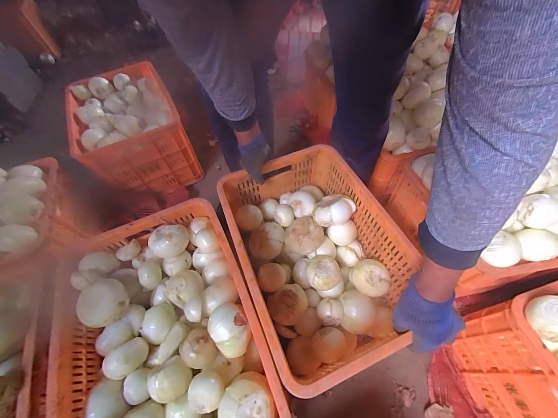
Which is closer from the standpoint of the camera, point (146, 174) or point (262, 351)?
point (262, 351)

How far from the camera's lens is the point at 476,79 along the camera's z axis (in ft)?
0.672

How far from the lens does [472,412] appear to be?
0.587 metres

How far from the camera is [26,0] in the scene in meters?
1.740

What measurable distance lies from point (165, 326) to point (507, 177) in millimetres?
626

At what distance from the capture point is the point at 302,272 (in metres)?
0.696

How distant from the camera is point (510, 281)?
23.27 inches

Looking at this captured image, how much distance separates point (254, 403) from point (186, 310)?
22.2 centimetres

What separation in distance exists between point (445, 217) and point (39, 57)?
260.2 cm

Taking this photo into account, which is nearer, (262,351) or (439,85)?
(262,351)

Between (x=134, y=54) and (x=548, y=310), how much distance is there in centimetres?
251.4

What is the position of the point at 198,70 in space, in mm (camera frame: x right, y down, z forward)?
(-138, -239, 413)

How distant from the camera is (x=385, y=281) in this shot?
1.990 feet

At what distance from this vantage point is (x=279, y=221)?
2.405 ft

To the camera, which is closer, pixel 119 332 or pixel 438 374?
pixel 119 332

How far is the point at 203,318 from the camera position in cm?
49.8

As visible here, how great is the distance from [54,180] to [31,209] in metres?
0.165

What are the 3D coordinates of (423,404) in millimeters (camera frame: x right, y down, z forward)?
(367, 497, 608)

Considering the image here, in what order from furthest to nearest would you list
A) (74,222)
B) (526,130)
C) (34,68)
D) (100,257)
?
1. (34,68)
2. (74,222)
3. (100,257)
4. (526,130)

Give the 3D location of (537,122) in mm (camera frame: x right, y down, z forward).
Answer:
(234, -78, 216)

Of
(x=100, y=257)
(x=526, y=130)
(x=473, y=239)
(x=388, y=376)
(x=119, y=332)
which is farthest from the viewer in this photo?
(x=388, y=376)

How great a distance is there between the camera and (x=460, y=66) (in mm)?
212

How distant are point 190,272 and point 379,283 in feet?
1.535
